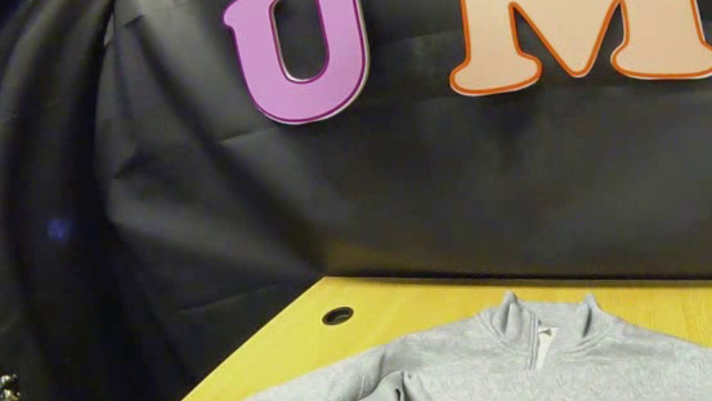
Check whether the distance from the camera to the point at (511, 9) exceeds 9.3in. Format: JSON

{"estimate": true}

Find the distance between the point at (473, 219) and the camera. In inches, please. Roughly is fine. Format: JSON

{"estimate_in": 23}

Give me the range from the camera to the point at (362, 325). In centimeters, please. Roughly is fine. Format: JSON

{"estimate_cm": 60}

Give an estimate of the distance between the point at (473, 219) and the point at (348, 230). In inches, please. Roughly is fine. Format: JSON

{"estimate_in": 9}

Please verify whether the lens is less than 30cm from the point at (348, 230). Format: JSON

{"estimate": false}

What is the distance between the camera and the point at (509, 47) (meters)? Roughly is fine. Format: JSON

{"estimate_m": 0.48}

